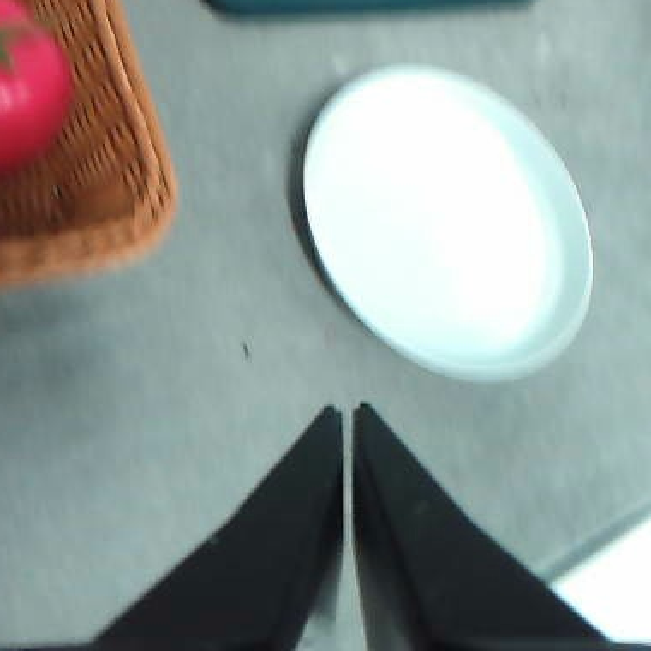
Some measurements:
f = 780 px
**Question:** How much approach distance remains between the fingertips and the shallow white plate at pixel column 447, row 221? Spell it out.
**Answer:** three hundred nineteen millimetres

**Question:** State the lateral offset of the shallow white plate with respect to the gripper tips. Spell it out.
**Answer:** right: fifty-six millimetres

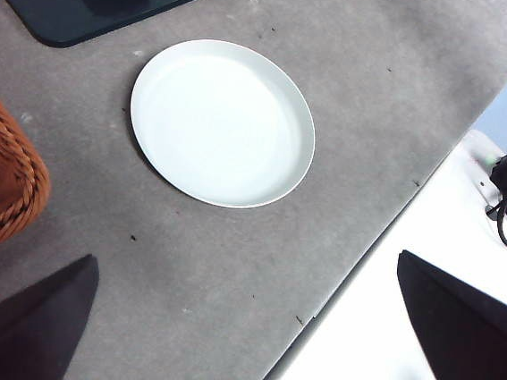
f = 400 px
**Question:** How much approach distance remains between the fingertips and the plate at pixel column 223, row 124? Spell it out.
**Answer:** two hundred ninety-three millimetres

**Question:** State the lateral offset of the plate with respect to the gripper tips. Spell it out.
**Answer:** left: twenty-seven millimetres

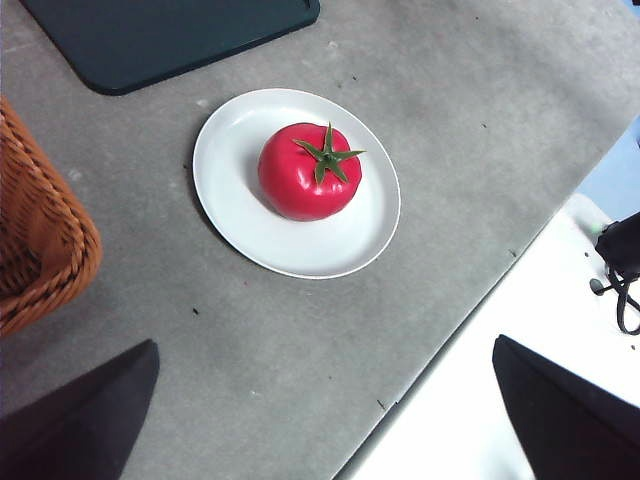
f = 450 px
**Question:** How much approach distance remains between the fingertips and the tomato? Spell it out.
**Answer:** two hundred thirty-eight millimetres

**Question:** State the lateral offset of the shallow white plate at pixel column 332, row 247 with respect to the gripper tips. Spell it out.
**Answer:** right: three millimetres

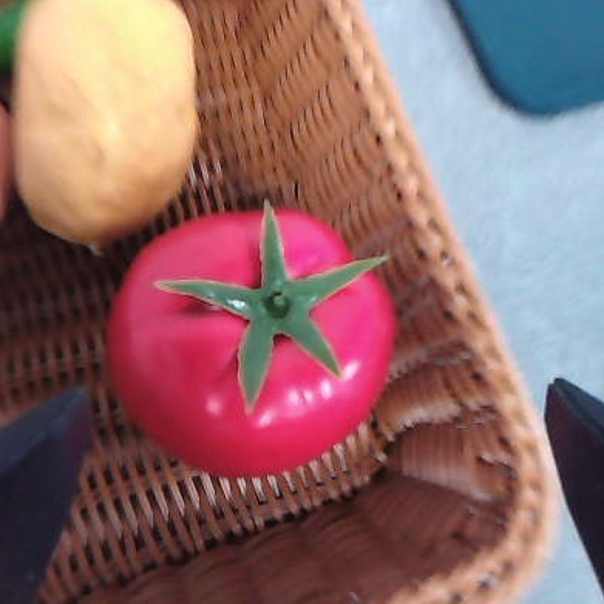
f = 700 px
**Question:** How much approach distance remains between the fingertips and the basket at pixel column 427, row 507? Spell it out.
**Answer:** sixty-seven millimetres

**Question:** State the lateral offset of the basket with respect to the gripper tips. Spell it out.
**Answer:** right: thirty-one millimetres

